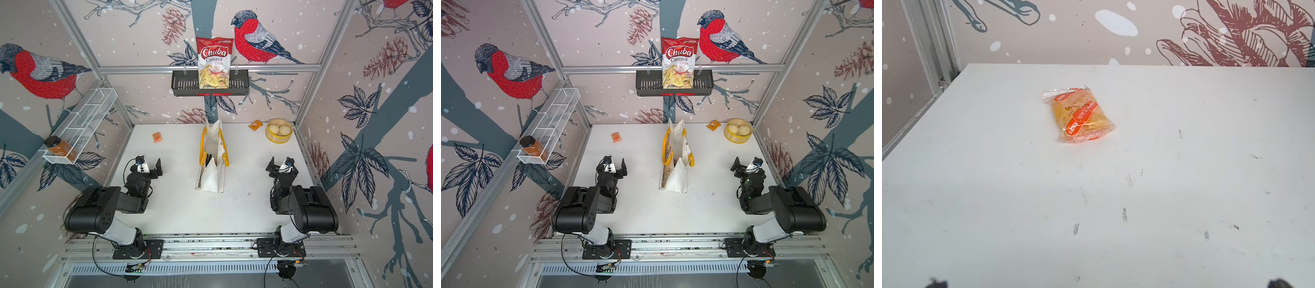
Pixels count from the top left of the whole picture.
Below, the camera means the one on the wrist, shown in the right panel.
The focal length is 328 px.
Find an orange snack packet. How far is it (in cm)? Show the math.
Location: (1078, 117)
Endpoints: (1056, 121), (1098, 104)
Size in pixels = sqrt((1098 - 1056)^2 + (121 - 104)^2) = 45 px
Real size: about 4.8 cm
Distance = focal length * real size / size in pixels = 328 * 4.8 / 45 = 35.0 cm
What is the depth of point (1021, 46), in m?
0.498
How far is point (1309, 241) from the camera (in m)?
0.239
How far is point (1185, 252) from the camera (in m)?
0.234
